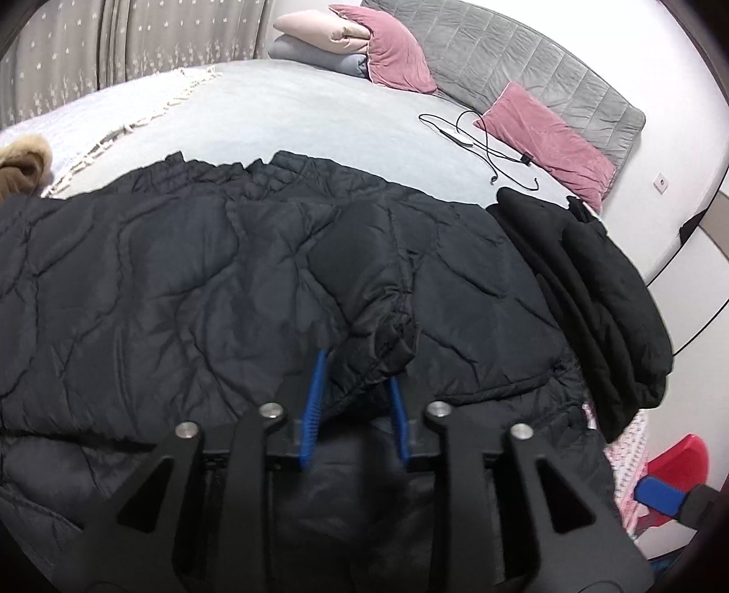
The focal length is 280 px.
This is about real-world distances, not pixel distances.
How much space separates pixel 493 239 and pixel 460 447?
0.271m

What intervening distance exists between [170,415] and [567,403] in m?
0.292

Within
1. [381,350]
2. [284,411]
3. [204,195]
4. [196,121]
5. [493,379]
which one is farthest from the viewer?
[196,121]

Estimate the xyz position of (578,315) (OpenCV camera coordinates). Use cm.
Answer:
(25.4, 3.1, 24.1)

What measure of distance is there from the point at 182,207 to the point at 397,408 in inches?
9.32

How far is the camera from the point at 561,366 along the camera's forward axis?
0.207 metres

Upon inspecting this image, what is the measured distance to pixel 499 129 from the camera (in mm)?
916

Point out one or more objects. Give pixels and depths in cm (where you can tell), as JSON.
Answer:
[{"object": "folded black garment", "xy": [592, 297], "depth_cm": 23.7}, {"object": "brown coat", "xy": [23, 168]}, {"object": "cable", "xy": [482, 146]}, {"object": "dark quilted jacket", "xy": [182, 273], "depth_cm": 16.8}]

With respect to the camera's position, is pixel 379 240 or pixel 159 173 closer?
pixel 379 240

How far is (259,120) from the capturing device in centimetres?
41.0

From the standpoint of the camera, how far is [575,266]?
0.854 ft

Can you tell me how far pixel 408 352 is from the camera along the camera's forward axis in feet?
0.328

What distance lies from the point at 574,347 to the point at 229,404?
0.340m

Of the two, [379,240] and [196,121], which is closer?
[379,240]

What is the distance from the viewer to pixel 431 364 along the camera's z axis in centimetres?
17.3

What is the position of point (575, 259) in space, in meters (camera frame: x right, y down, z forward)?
(0.265, -0.034, 0.260)

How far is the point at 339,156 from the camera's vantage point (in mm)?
374

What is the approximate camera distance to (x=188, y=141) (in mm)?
316
